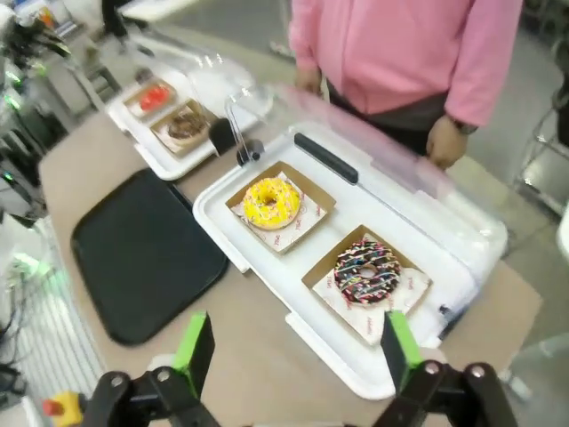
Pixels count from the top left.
Q: How wide does the hand have to open to take the yellow donut @ (x=271, y=202)?
A: 4 inches.
Q: Camera distance of the black tray @ (x=147, y=260)?
A: 23 inches.
